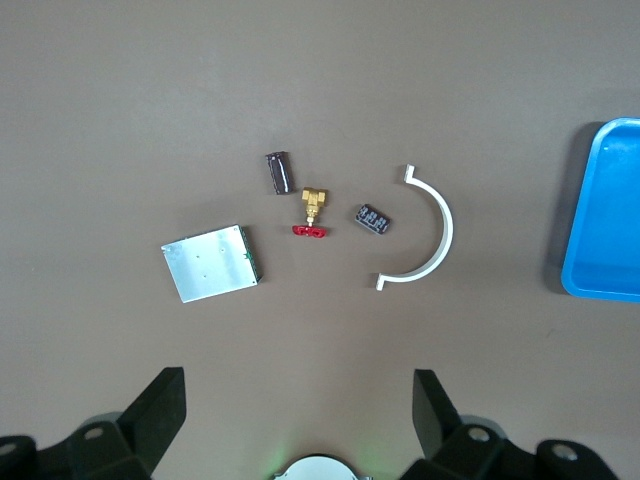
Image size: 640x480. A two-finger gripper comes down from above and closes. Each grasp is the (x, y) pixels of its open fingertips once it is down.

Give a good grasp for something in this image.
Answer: [[300, 209], [325, 213]]

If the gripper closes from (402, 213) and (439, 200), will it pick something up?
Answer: No

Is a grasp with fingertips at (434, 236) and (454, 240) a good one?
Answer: Yes

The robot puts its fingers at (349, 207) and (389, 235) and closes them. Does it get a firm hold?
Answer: Yes

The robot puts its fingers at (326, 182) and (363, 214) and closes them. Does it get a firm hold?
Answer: No

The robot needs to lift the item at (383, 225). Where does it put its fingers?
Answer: [[363, 230], [381, 205]]

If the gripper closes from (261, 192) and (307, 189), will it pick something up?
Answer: No

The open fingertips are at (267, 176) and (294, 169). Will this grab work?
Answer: Yes

